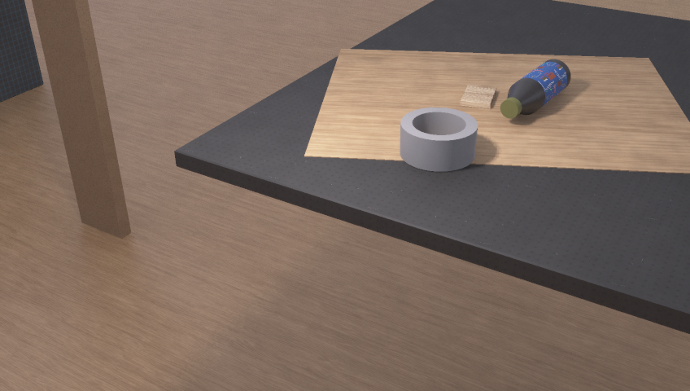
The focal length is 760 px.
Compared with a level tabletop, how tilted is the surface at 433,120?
90 deg
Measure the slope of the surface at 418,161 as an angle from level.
90 deg
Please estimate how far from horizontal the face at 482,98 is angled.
0 deg
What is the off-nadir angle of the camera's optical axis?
59 deg
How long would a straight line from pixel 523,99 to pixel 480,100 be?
88 millimetres
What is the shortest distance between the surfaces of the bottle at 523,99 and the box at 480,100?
28 millimetres
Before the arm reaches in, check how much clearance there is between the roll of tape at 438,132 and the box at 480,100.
119 millimetres
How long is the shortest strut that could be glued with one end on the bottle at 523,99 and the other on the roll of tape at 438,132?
89 millimetres
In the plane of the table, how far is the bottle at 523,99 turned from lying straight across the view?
53 deg
